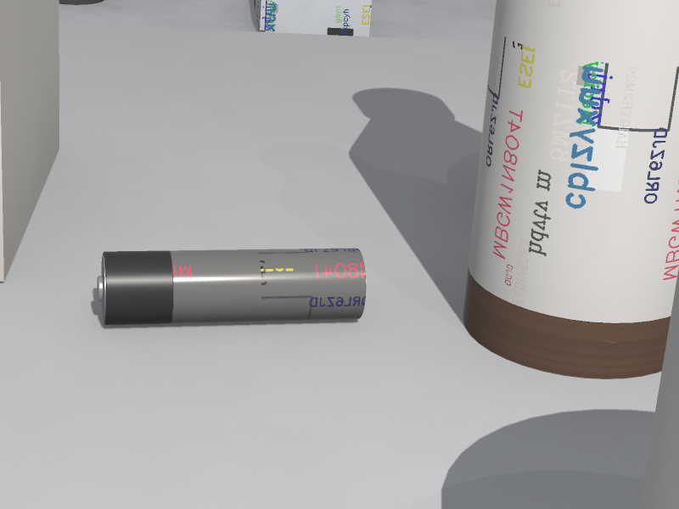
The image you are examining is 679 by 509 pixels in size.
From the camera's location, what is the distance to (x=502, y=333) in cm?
36.5

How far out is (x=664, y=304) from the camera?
35.7 centimetres

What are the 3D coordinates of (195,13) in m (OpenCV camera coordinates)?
(-0.129, -0.217, 1.334)

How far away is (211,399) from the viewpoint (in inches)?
13.25

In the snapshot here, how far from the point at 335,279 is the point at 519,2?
82 mm

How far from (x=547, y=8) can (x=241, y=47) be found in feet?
1.048

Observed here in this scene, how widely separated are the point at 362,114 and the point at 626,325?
0.726ft

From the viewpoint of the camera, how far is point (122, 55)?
612 mm

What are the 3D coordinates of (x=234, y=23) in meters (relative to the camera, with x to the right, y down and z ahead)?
(-0.092, -0.204, 1.308)

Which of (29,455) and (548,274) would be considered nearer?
(29,455)

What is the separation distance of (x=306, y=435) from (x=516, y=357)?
66 millimetres

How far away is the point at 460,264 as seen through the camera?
423 millimetres

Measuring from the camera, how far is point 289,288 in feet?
1.208

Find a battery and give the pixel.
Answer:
(231, 286)

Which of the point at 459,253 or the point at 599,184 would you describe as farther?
the point at 459,253

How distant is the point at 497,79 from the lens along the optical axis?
353 millimetres

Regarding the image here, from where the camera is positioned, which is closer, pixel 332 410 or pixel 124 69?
pixel 332 410

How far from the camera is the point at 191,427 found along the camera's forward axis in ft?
1.062
